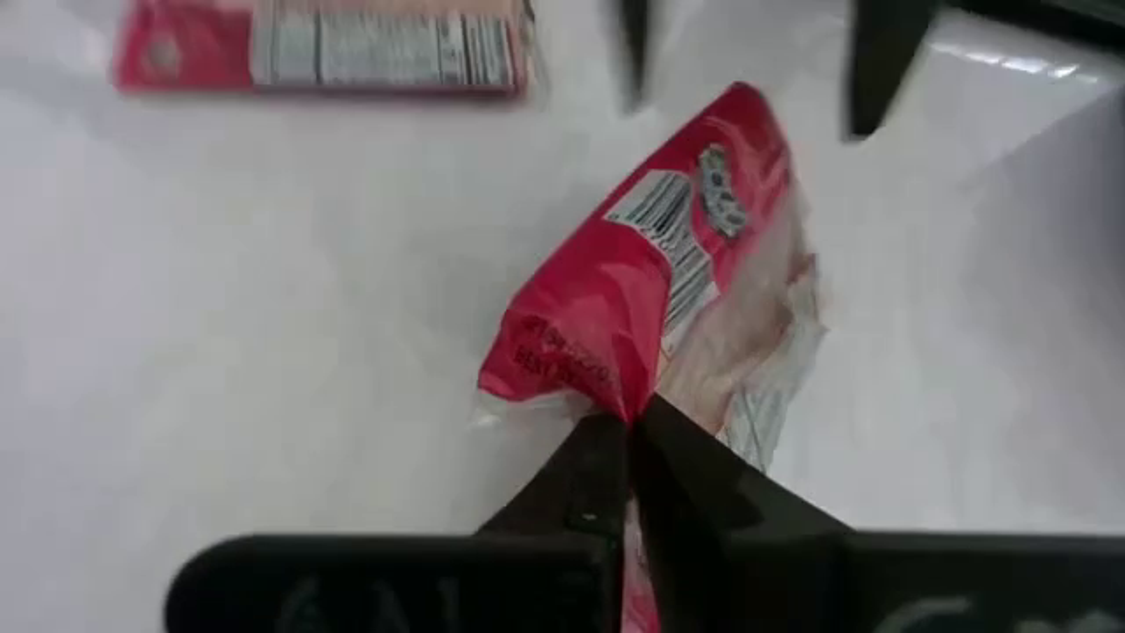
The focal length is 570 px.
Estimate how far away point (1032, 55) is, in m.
0.332
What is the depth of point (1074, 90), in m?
0.321
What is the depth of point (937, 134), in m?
0.287
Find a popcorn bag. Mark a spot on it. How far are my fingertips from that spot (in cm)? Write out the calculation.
Where the fingertips would meet: pixel (619, 416), depth ≈ 10.9 cm
Popcorn bag: pixel (415, 46), depth ≈ 24.3 cm
Forward = object depth − fingertip depth = 24.3 − 10.9 = 13.4 cm
Right of the fingertips ≈ -7.4 cm
Down from the fingertips ≈ -13.5 cm
Total distance = √(forward² + right² + down²) = √(13.4² + (-7.4)² + (-13.5)²) = 20.4 cm
